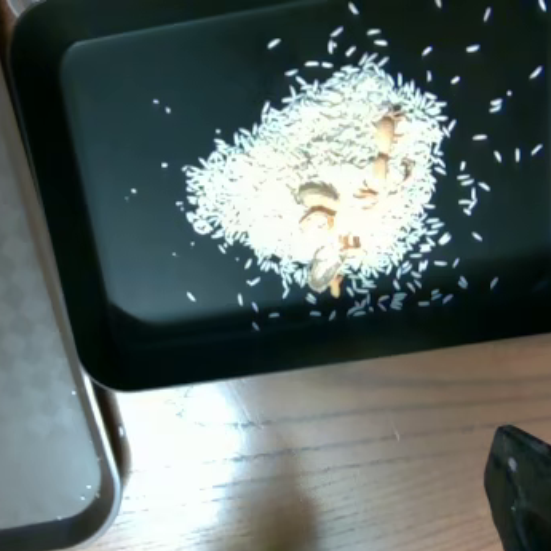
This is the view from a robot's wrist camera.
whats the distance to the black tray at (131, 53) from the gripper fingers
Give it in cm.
~23.2 centimetres.
